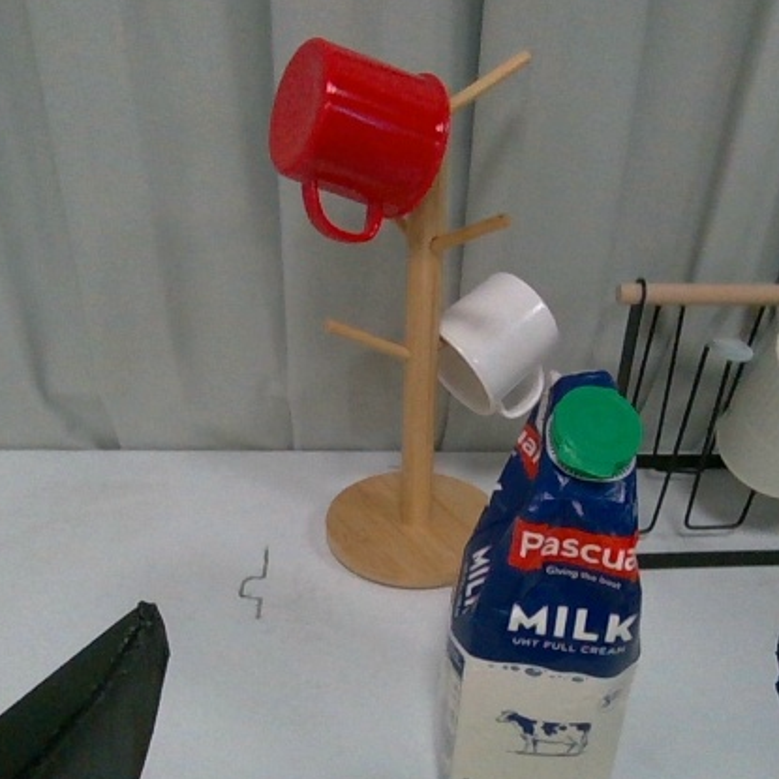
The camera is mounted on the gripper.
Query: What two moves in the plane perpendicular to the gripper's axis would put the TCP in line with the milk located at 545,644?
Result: 4.8 centimetres to the right and 12.6 centimetres down
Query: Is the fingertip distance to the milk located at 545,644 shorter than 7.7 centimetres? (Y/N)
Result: N
